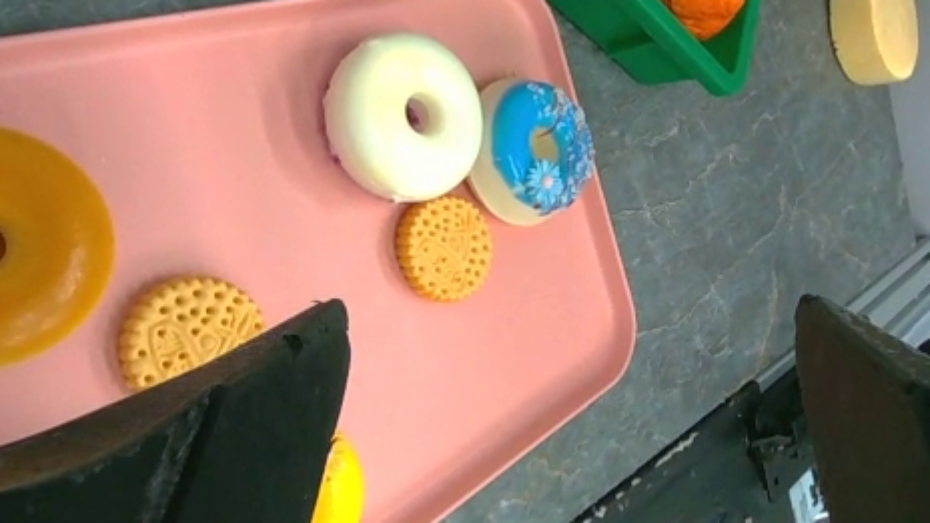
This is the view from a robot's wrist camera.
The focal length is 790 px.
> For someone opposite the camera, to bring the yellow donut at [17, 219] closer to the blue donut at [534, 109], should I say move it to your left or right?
left
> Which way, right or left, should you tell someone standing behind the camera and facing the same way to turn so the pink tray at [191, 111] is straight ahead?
left
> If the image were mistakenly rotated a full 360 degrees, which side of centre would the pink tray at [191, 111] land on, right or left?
left
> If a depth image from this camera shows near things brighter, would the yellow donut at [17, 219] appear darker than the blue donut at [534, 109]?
no
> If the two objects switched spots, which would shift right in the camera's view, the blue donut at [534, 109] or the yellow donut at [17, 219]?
the yellow donut
